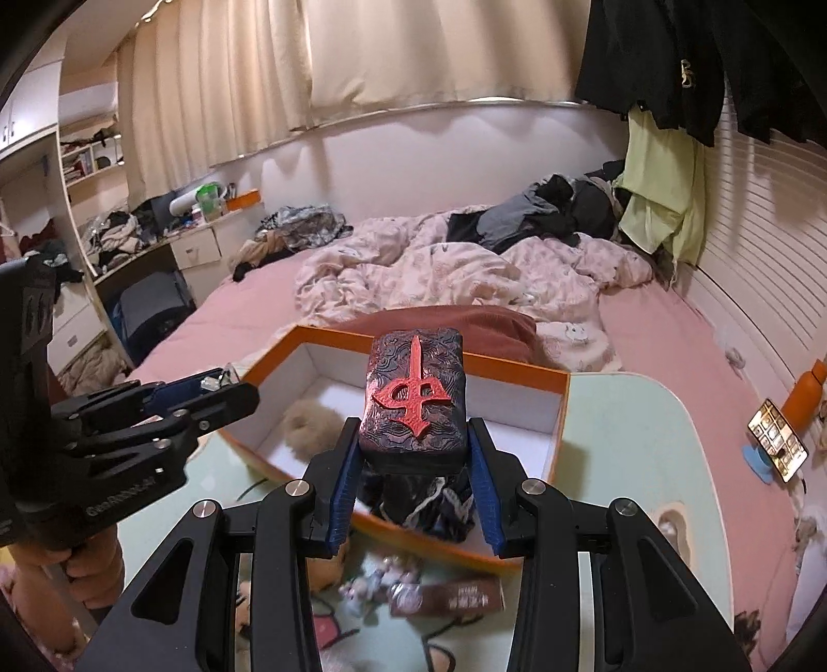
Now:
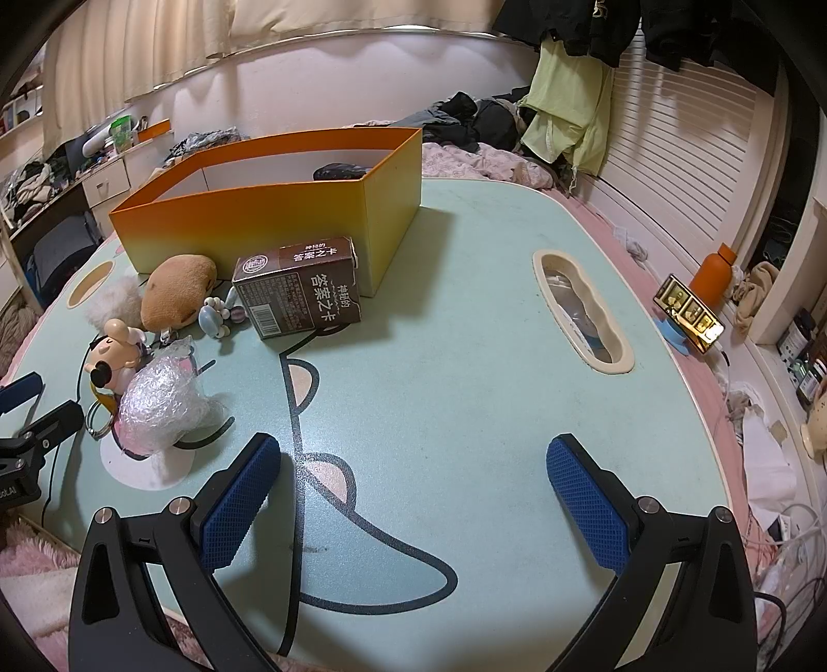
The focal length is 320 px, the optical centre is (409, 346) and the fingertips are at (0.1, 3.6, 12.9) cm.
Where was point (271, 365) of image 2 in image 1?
[414, 646]
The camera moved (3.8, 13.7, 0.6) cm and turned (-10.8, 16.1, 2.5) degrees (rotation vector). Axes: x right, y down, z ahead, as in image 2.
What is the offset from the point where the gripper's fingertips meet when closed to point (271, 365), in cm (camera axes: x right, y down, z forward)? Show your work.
In image 1: (414, 646)
Lens distortion: too large to triangulate
Depth by eye ≈ 14.2 cm
Right of the camera ≈ -6.6 cm
Down from the camera ≈ 0.9 cm
Offset = (right, down, depth) - fingertips = (-6.6, 0.9, 14.2) - (0.1, 3.6, 12.9) = (-6.7, -2.7, 1.3) cm
Between the fingers? no
